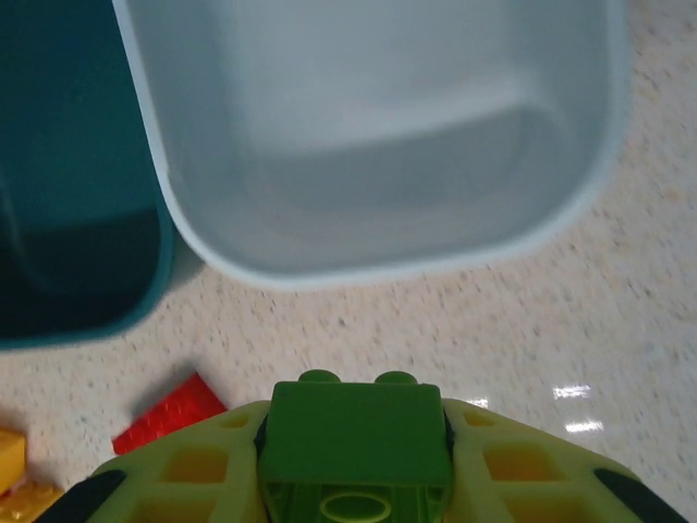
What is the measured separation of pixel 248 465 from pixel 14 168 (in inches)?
10.75

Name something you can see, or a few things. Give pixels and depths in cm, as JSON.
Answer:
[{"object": "light green lego", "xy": [354, 436], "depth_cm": 7.0}, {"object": "white tub", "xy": [370, 142], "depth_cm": 20.6}, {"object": "teal tub", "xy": [65, 163], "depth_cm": 24.1}]

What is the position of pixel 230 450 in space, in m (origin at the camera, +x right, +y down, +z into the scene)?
(-0.019, 0.030, 0.068)

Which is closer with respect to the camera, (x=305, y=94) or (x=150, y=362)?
(x=305, y=94)

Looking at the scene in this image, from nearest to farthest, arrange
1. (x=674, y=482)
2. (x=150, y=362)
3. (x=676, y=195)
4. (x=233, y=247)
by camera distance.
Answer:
(x=233, y=247) → (x=676, y=195) → (x=674, y=482) → (x=150, y=362)

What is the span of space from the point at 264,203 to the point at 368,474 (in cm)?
16.8

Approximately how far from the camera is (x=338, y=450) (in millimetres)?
68

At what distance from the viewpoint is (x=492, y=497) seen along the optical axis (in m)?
0.055

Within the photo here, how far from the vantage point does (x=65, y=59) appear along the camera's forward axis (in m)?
0.230

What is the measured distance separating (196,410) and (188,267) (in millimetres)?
91

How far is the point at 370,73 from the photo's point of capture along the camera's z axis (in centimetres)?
20.0

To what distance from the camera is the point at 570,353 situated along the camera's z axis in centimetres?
21.0

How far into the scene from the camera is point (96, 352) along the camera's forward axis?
265mm

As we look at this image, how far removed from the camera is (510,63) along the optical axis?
0.618 feet

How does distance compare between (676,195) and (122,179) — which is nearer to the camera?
(676,195)

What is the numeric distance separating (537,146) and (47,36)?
260 mm

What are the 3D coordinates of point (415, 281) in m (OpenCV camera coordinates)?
(0.033, 0.008, 0.218)

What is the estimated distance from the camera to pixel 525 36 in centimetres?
18.4
